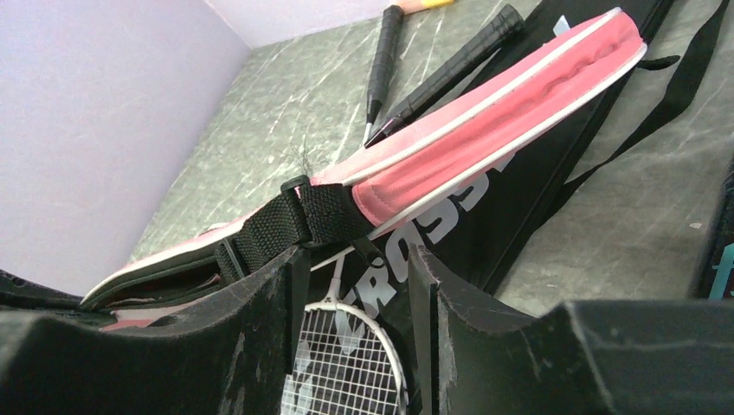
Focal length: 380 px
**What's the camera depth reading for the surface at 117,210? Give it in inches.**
29.3

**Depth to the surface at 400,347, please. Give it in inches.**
12.2

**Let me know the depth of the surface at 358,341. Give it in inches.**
13.2

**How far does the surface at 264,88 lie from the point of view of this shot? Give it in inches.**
28.5

